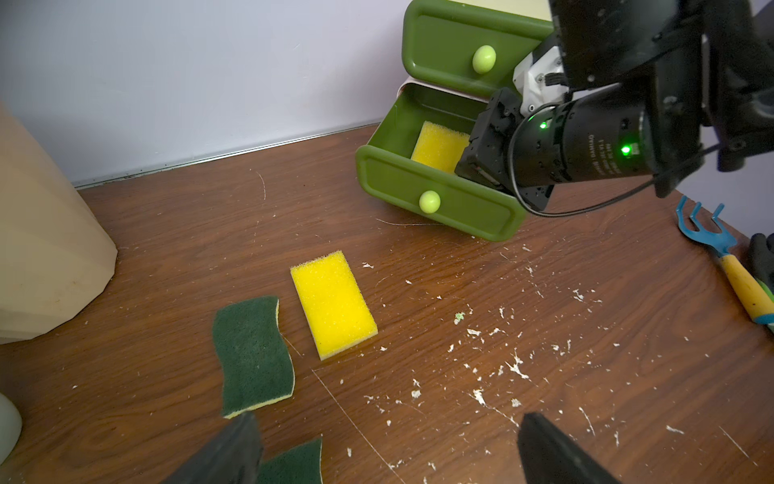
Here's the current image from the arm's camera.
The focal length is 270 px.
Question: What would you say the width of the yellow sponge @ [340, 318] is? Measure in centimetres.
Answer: 6.8 centimetres

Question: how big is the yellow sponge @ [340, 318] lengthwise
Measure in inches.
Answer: 4.5 inches

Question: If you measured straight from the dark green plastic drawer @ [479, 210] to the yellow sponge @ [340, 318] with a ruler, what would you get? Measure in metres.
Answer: 0.196 metres

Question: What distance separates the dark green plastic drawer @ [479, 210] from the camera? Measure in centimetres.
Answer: 30.6 centimetres

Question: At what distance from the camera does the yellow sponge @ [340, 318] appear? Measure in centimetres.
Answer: 31.3 centimetres

